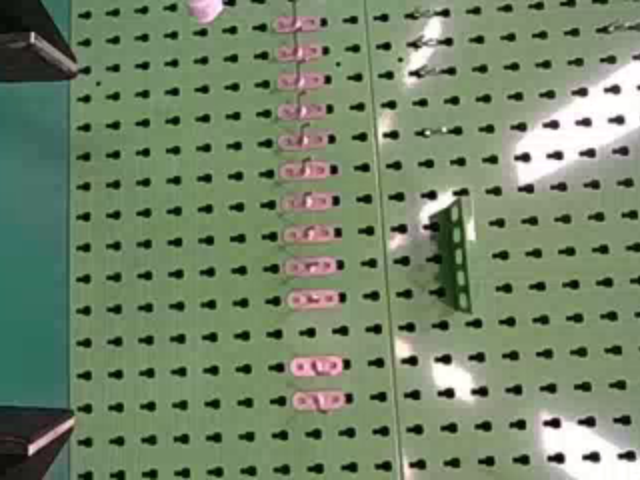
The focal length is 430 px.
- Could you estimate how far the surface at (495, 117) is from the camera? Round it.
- I'd say 27 inches.
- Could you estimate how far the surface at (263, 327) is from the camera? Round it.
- I'd say 26 inches.
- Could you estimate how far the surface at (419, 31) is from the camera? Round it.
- I'd say 28 inches.
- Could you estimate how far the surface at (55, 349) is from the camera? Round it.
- I'd say 24 inches.
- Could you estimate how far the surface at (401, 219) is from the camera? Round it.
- I'd say 27 inches.
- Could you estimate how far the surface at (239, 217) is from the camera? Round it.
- I'd say 26 inches.
